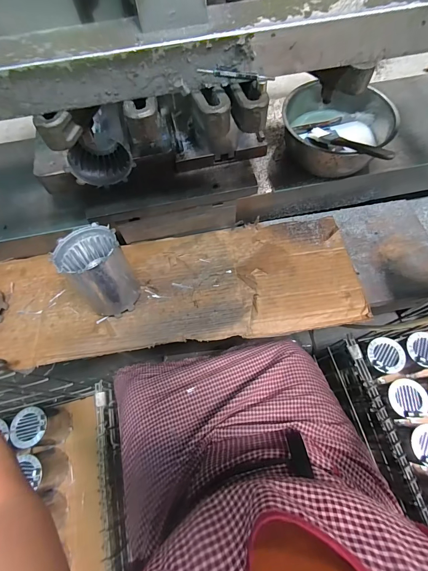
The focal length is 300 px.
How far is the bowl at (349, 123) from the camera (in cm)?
54.2
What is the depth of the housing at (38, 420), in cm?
75.9
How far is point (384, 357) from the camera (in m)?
0.738
